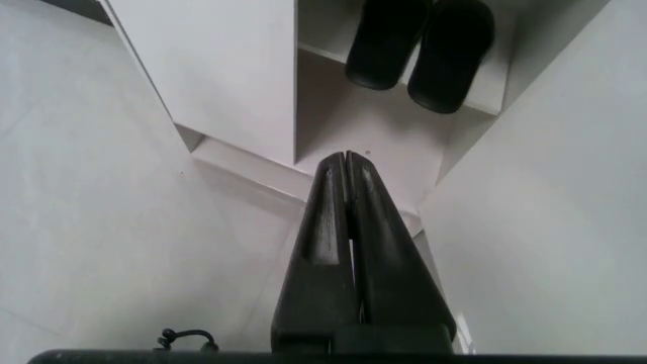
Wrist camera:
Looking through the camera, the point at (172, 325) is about 0.63 meters away.
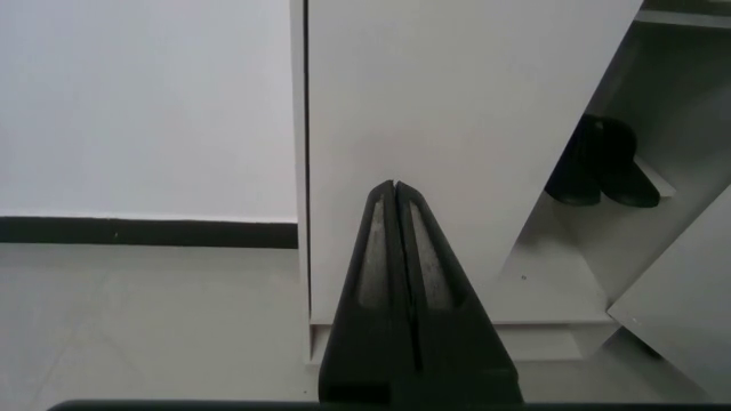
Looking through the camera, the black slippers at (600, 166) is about 0.44 meters away.
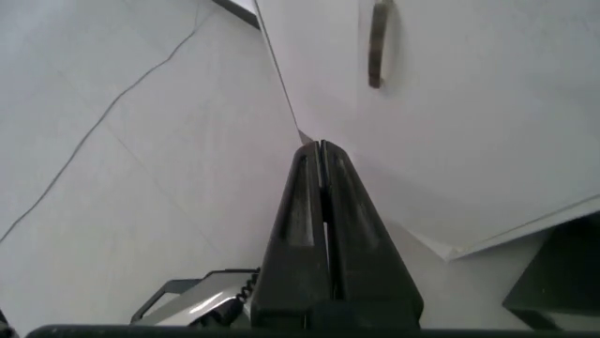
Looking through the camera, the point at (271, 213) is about 0.88 meters away.
